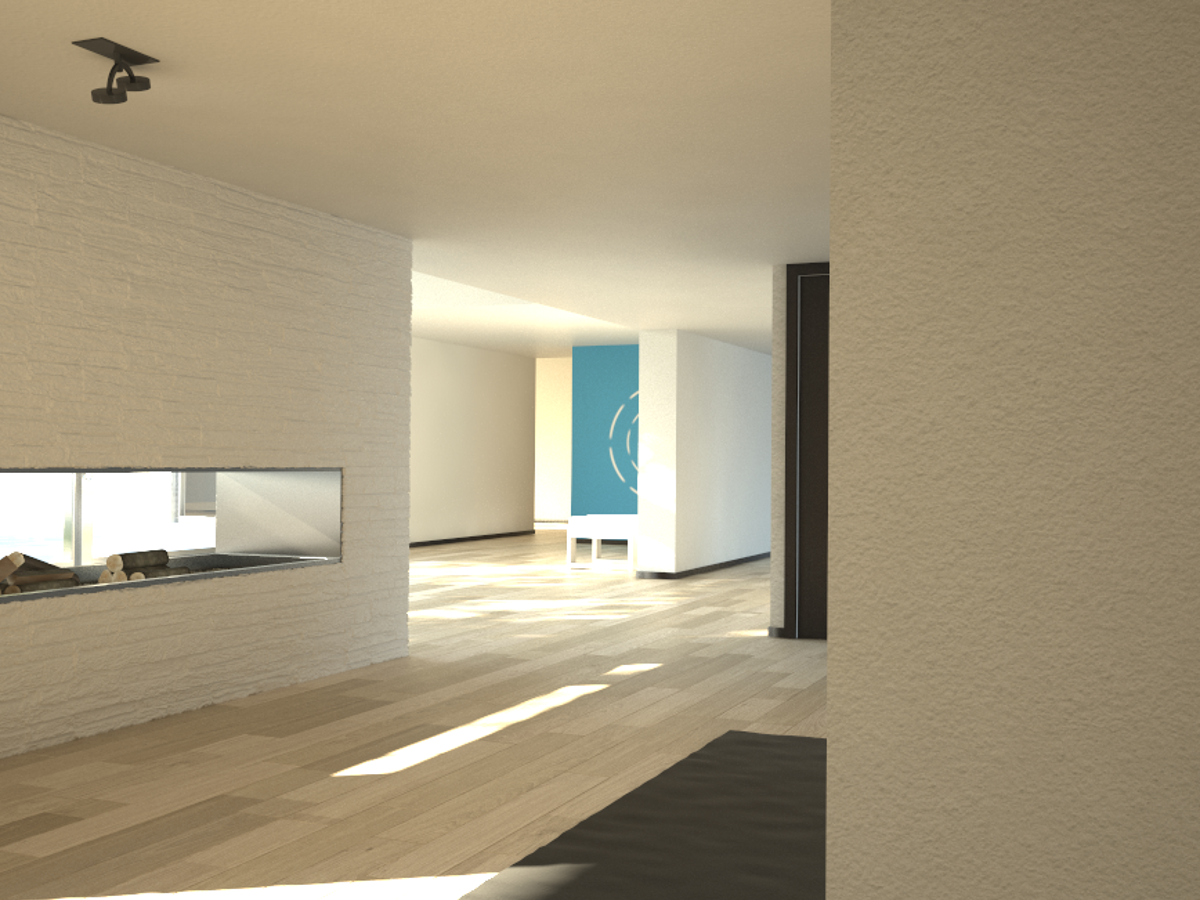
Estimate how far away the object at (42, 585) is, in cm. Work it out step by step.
Opposite edges: (4, 591), (78, 579)
Actual size ~ 25.7 cm
Size in pixels = sqrt((78 - 4)**2 + (591 - 579)**2) = 75 px
Focal length ~ 1230 px
Distance from the camera = focal length * actual size / size in pixels = 1230 * 25.7 / 75 = 421.5 cm
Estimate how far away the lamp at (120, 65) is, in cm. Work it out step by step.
Opposite edges: (73, 41), (150, 87)
Actual size ~ 23.2 cm
Size in pixels = sqrt((150 - 73)**2 + (87 - 41)**2) = 90 px
Distance from the camera = focal length * actual size / size in pixels = 1230 * 23.2 / 90 = 317.1 cm
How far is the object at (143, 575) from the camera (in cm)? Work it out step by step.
Opposite edges: (111, 576), (169, 570)
Actual size ~ 22.6 cm
Size in pixels = sqrt((169 - 111)**2 + (576 - 570)**2) = 58 px
Distance from the camera = focal length * actual size / size in pixels = 1230 * 22.6 / 58 = 479.3 cm
